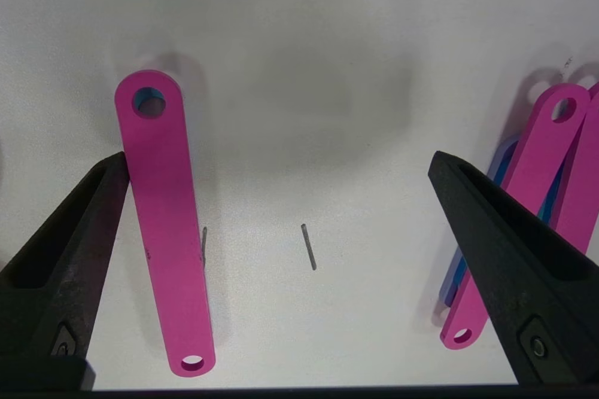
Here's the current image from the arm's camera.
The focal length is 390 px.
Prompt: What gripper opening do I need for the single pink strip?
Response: Roughly 0.8 in.

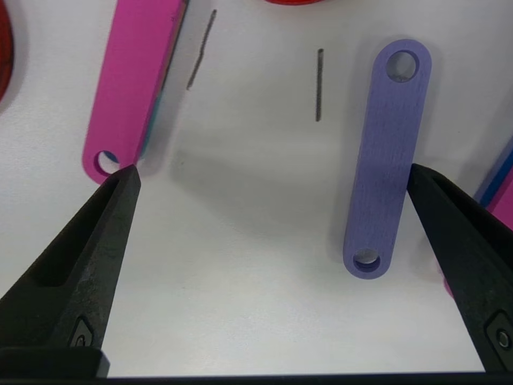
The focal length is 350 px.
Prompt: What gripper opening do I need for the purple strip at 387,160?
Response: Roughly 0.8 in.

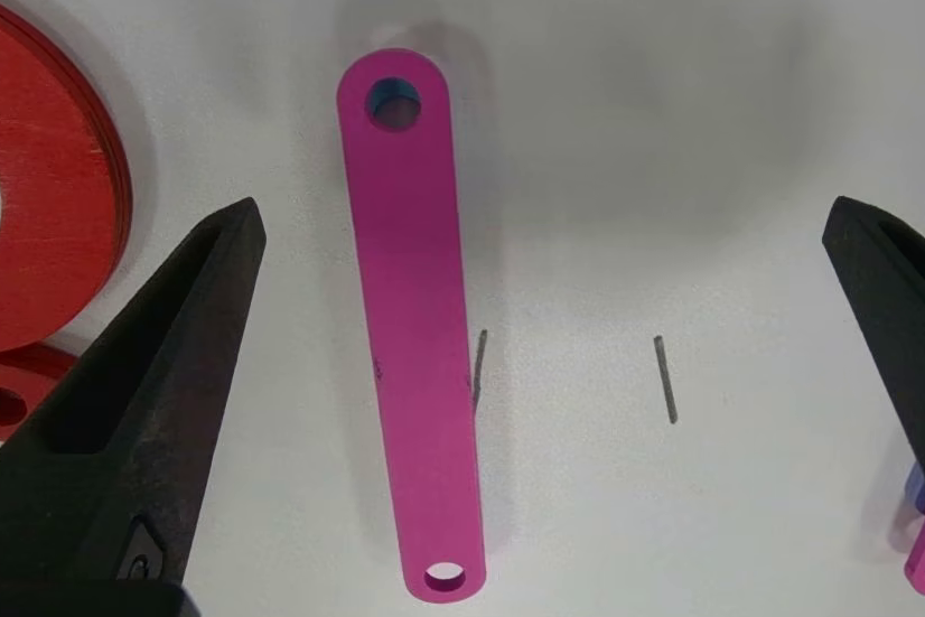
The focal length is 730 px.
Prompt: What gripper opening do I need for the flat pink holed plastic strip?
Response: Roughly 0.8 in.

